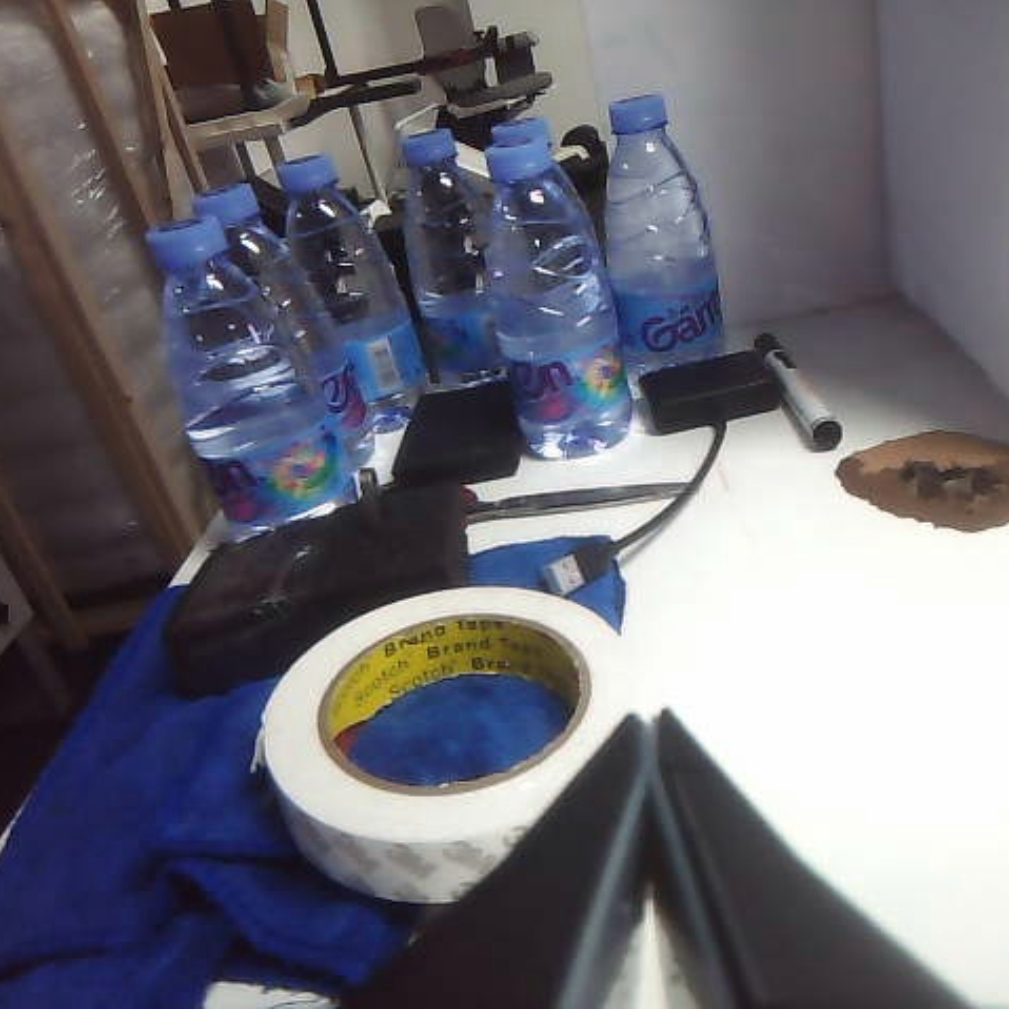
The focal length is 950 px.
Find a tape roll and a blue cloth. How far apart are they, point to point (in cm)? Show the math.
Tape roll: at (397, 841), depth ≈ 25.3 cm
Blue cloth: at (148, 877), depth ≈ 30.0 cm
Offset across the image ≈ 9.3 cm
Depth offset = 30.0 - 25.3 = 4.7 cm
Total distance = √(offset across the image² + depth offset²) = √(9.3² + 4.7²) = 10.4 cm
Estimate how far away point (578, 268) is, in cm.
49.8
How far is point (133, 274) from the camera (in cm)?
188.1
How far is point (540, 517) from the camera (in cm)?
49.1
